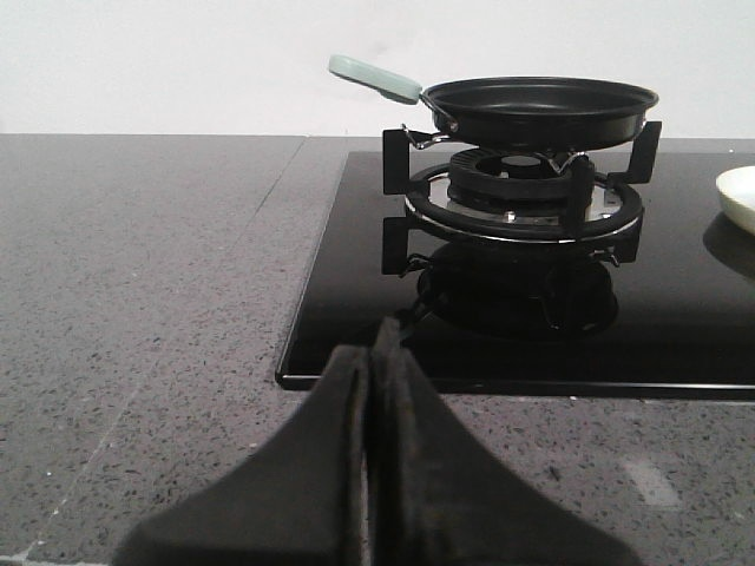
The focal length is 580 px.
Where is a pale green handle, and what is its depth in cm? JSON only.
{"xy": [392, 85], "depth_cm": 36.5}
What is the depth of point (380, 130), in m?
0.72
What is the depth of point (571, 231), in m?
0.38
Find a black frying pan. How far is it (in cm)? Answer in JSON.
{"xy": [476, 118], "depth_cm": 36.4}
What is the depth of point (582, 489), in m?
0.20
